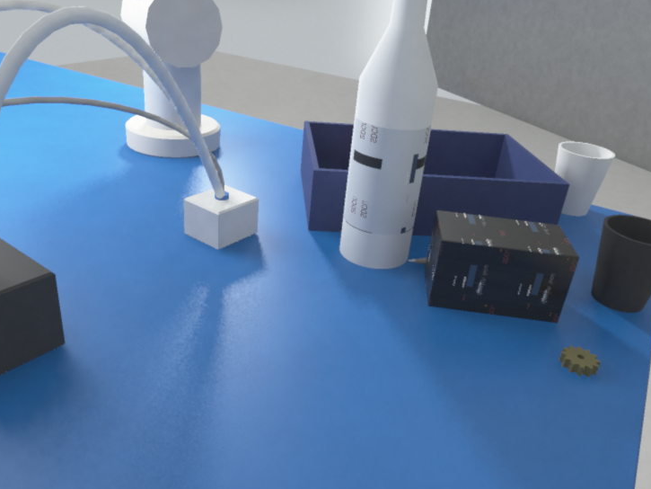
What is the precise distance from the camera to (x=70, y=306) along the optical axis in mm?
499

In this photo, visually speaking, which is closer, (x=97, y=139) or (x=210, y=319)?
(x=210, y=319)

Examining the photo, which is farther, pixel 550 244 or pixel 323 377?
pixel 550 244

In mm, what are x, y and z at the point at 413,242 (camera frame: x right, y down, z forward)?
(102, -3, 675)

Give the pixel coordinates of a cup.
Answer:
(631, 261)

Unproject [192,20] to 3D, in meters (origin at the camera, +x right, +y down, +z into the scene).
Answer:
(-0.180, -0.304, 0.783)

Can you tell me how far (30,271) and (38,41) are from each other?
0.541ft

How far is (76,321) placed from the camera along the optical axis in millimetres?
482

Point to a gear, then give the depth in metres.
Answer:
(579,360), 0.484 metres

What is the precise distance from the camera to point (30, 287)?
0.410m

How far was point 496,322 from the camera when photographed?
0.540 m

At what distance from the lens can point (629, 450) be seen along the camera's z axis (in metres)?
0.409

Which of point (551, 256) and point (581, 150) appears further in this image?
point (581, 150)

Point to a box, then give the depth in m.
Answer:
[498, 266], 0.527 m

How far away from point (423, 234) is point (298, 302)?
0.717 feet

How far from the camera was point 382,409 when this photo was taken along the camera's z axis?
1.387 feet

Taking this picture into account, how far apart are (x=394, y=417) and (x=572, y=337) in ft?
0.695

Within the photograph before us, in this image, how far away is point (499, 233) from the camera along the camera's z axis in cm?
54.4

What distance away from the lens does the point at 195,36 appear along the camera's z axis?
79.4 centimetres

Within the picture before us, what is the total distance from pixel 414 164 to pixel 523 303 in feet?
0.547
